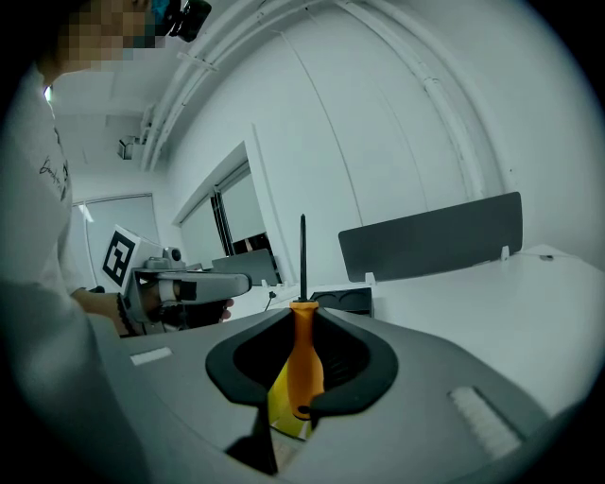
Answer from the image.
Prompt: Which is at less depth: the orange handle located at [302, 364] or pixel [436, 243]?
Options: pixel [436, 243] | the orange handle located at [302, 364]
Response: the orange handle located at [302, 364]

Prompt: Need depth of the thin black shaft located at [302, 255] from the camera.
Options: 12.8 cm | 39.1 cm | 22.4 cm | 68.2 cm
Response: 12.8 cm

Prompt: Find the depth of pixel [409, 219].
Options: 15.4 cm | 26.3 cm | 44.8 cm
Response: 44.8 cm

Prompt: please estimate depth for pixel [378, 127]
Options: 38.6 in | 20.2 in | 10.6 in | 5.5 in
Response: 20.2 in

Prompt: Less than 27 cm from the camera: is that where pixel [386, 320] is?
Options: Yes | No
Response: No

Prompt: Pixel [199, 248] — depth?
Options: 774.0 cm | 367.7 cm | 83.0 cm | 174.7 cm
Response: 174.7 cm

